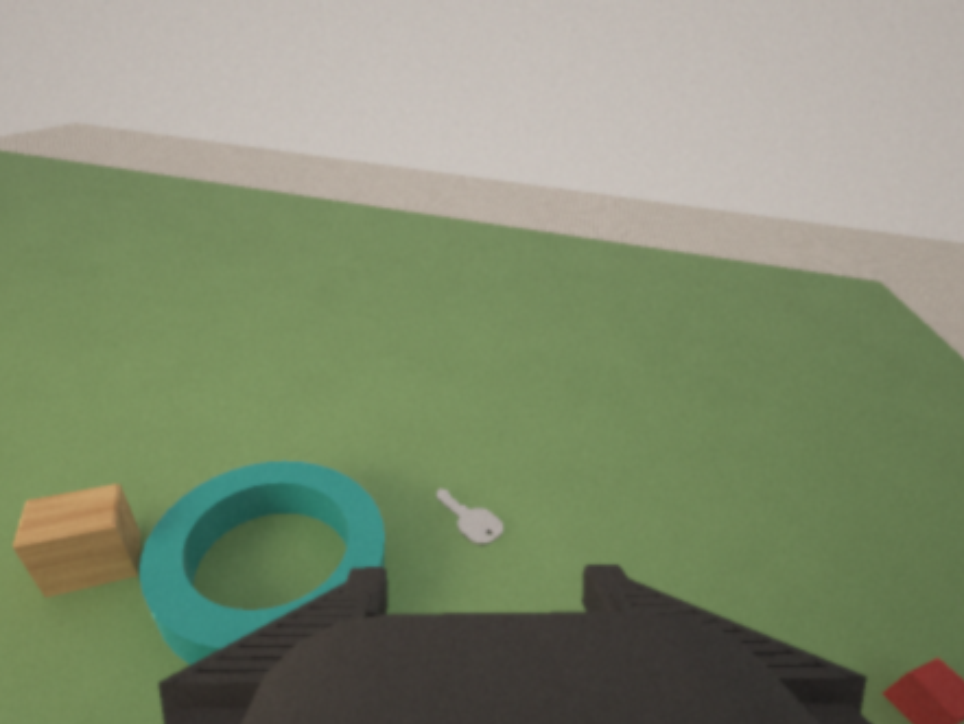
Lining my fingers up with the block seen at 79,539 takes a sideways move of 170 millimeters to the left.
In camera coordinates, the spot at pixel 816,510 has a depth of 327 millimeters.
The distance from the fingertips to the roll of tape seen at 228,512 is 188 millimeters.
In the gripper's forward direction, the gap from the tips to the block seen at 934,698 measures 68 millimeters.
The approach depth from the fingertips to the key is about 157 millimeters.
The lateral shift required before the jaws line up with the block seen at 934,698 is 191 millimeters to the right.
